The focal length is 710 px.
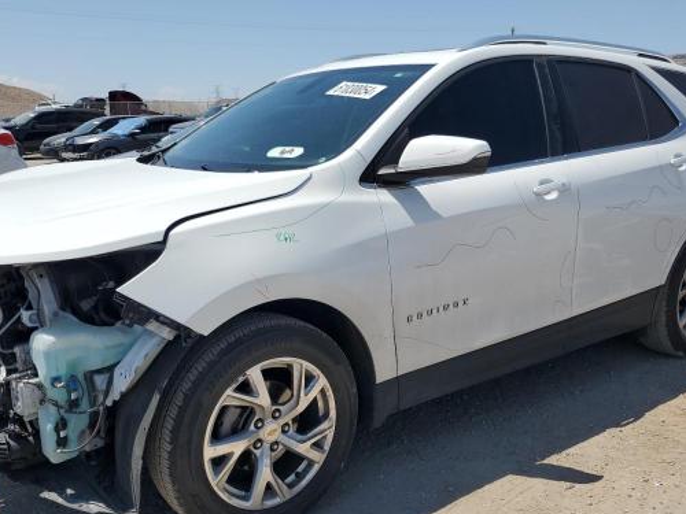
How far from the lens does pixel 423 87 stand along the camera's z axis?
3.16 m

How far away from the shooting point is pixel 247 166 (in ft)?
10.2

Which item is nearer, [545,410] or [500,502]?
[500,502]

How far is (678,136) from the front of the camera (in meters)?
4.25

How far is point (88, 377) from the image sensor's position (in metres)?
2.46

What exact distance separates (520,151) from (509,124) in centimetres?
14

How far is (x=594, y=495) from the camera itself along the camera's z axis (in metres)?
3.02

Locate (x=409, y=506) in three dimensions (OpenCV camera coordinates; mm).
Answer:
(283, 1062, 2971)

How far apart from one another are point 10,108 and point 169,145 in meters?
43.4

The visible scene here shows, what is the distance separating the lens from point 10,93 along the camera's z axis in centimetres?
7154

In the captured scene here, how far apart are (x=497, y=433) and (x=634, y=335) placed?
61.2 inches

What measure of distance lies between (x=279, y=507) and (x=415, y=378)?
2.61ft

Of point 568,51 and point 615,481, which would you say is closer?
point 615,481

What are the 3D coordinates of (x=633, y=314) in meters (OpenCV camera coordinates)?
(1.67, 0.33, 4.06)

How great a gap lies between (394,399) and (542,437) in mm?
987

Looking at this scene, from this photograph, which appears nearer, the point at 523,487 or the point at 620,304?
the point at 523,487

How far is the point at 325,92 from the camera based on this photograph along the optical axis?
353cm

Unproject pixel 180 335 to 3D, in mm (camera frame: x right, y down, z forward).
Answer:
(-576, 277, 2495)

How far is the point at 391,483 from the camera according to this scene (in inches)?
124

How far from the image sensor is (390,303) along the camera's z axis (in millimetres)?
2882

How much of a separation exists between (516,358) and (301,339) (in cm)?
130
